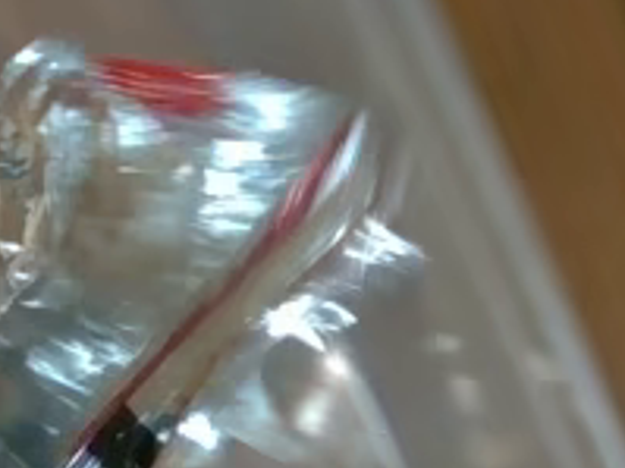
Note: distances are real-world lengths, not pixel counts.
Distance from point (447, 61) to point (582, 246)?

Around 15.0 cm.

Find the depth of point (387, 425).

Around 33.5 cm.

Point (447, 61) and point (582, 246): which is further from the camera?

Point (582, 246).

What's the range from the camera to point (375, 29)?

Around 26.5 cm.

Compare point (58, 20) with point (425, 221): which one is closer to the camera?

Point (425, 221).

